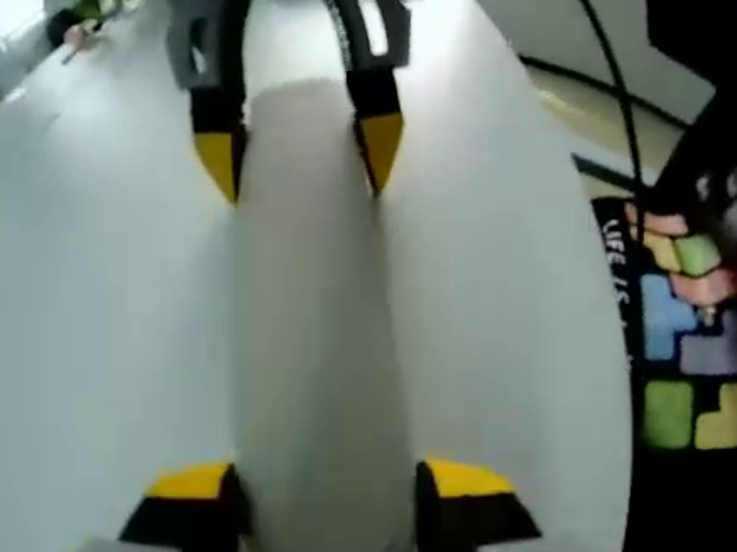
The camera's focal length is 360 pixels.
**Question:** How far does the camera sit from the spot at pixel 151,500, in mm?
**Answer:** Its depth is about 63 millimetres.

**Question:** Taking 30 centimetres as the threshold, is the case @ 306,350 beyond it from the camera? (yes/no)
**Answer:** No.

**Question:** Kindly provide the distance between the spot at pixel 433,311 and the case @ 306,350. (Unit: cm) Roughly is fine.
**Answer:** Approximately 6 centimetres.

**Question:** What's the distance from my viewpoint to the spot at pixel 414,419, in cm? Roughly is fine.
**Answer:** The camera is 13 centimetres from the spot at pixel 414,419.

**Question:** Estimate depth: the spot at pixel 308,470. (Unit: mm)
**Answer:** That's 92 millimetres.

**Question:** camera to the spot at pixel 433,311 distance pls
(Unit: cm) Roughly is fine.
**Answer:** It's 15 centimetres away.

